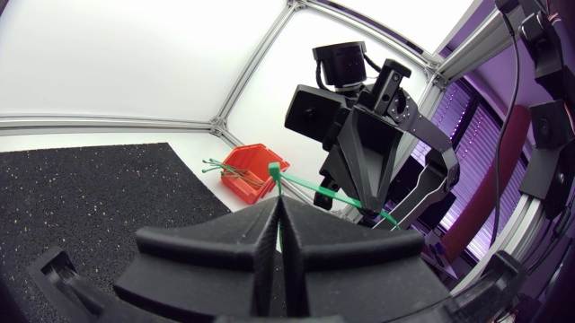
Of point (249, 156) and point (330, 131), the one farther from the camera is point (249, 156).
Of point (371, 115) and point (305, 35), the one nearer the lens is point (371, 115).
Comparing how far point (228, 189) and point (349, 144) are from the camera, the farther is point (228, 189).
Point (330, 113) appears at a camera distance of 0.19 meters.
The actual distance between point (371, 115) and point (349, 144) is close to 0.03 meters.
distance from point (249, 156) to point (228, 189) is roughly 0.17 meters
